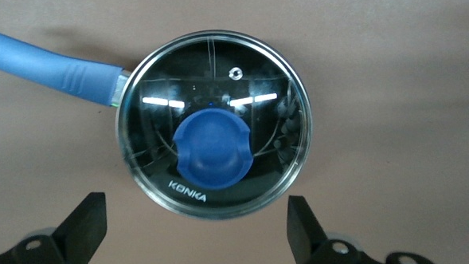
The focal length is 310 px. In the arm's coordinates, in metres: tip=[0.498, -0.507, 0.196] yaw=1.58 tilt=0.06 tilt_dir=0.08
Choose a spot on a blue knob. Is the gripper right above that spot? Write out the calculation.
Blue knob: pixel (213, 147)
Going straight down, the gripper lands at: (202, 164)
Offset right in the picture ≈ 0.008 m
Offset up in the picture ≈ 0.013 m
Picture right, in the arm's axes = (cos(yaw), sin(yaw)) = (cos(1.58), sin(1.58)) = (-0.009, 1.000)
Picture up, in the arm's axes = (-sin(yaw), cos(yaw)) = (-1.000, -0.009)
Move = offset right × picture right + offset up × picture up = 0.008 × (-0.009, 1.000) + 0.013 × (-1.000, -0.009) = (-0.013, 0.008) m
Goal = tip + move = (0.498, -0.507) + (-0.013, 0.008) = (0.485, -0.499) m
Distance to move = √((-0.013)² + 0.008²) = 0.015 m
Lined up (within 0.02 m)? 0.015 < 0.02, so yes
